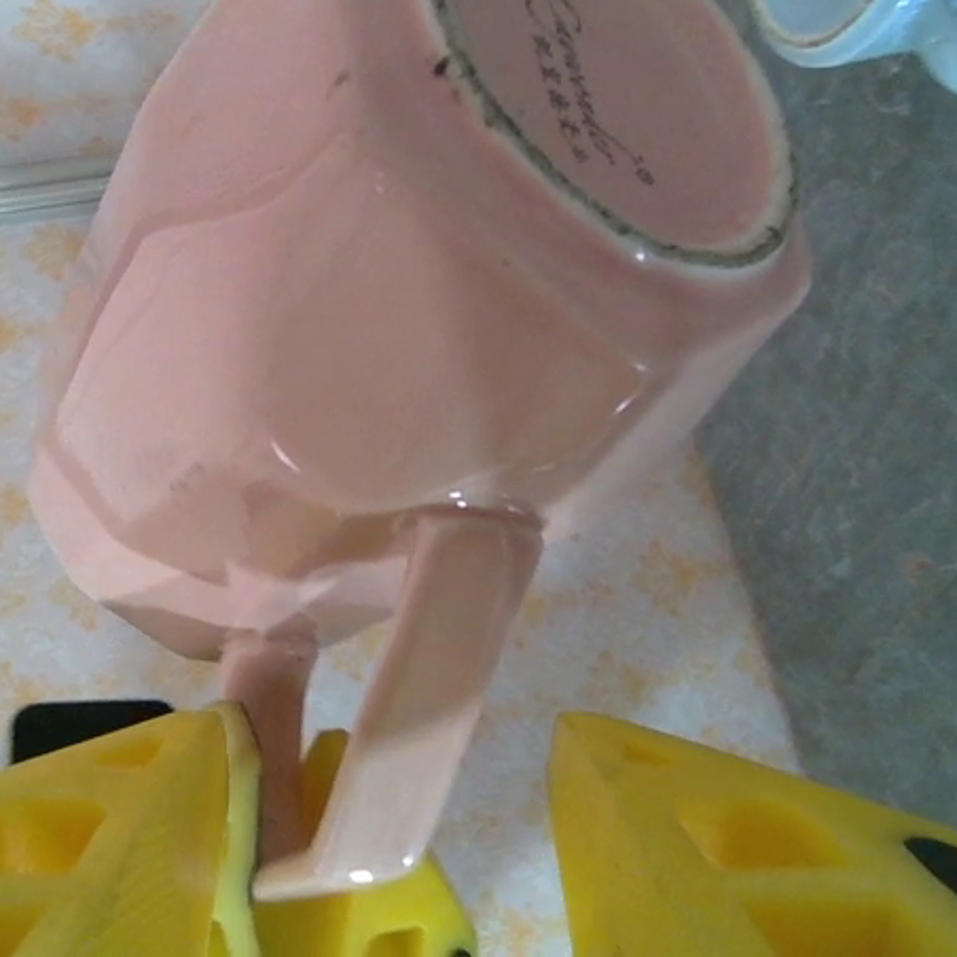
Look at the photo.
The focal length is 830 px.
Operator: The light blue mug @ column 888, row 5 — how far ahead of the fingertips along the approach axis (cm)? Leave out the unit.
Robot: 24.0
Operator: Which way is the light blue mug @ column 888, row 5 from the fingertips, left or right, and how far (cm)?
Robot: 16.6 to the right
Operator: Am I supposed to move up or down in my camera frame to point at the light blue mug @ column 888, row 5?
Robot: up
